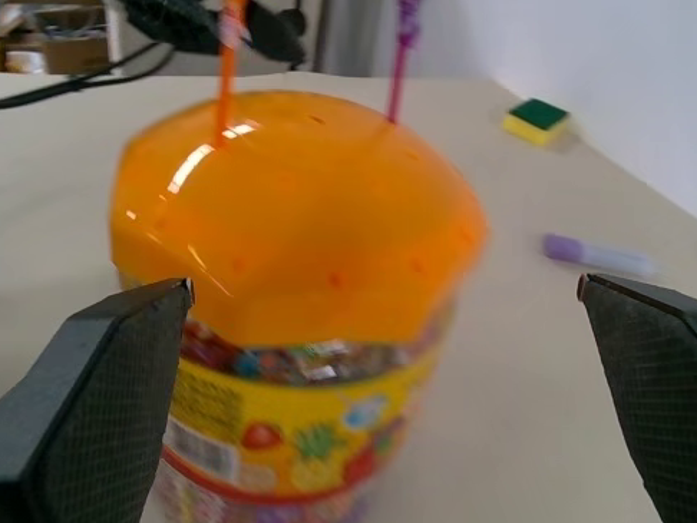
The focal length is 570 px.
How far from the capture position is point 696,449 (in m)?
0.069

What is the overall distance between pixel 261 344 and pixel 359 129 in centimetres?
9.7

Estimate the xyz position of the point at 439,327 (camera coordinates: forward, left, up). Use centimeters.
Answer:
(19.6, -3.2, -2.3)

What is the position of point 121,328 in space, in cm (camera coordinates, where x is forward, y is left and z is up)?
(7.5, 3.0, -0.9)

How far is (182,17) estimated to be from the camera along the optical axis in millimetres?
323

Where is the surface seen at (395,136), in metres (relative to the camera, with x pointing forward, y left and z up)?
(0.222, -0.018, 0.049)

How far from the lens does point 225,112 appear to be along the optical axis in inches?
8.25

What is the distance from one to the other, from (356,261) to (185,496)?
143mm

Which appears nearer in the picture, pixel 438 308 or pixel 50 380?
pixel 50 380

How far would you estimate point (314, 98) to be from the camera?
243 mm

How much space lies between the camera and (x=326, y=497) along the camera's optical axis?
9.26 inches

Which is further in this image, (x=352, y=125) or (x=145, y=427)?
(x=352, y=125)

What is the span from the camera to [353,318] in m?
0.168

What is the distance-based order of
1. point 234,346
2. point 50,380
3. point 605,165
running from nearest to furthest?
1. point 50,380
2. point 234,346
3. point 605,165

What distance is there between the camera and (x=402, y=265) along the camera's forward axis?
0.169 meters

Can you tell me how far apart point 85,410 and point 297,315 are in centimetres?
9.9

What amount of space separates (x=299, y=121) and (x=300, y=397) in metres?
0.103

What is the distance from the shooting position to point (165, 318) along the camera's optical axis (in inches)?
3.67

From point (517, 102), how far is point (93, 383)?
2.884ft

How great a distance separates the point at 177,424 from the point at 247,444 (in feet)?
0.090

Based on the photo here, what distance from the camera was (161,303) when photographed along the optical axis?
9.1 centimetres

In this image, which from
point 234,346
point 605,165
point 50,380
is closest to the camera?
point 50,380
